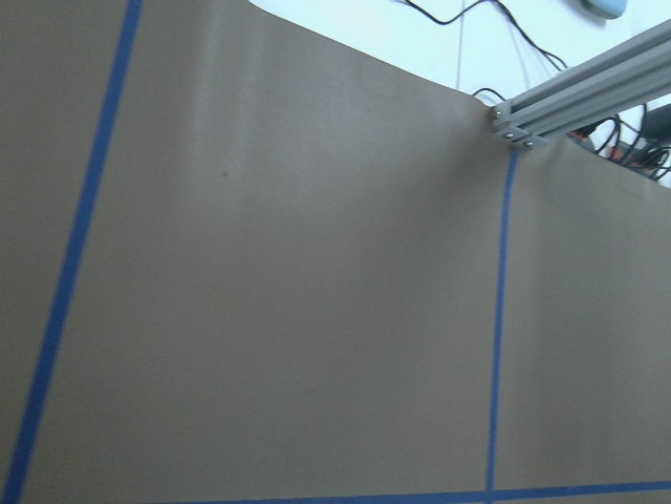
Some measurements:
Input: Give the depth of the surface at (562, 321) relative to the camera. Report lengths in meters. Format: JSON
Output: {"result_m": 0.553}
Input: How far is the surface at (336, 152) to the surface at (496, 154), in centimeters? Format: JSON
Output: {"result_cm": 20.0}
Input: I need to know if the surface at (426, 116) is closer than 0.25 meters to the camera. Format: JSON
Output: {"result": false}
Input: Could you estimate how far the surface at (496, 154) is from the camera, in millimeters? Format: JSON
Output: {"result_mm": 530}
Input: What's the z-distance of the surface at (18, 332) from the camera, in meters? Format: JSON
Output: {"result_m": 0.306}
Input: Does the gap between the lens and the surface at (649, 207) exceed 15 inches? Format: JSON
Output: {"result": true}
